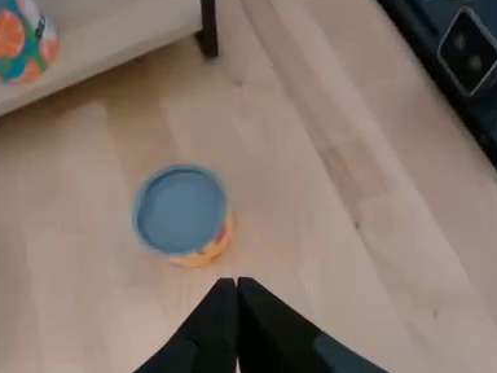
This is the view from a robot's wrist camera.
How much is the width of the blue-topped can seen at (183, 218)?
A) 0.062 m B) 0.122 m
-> A)
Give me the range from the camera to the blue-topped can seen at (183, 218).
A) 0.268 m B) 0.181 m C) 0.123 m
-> A)
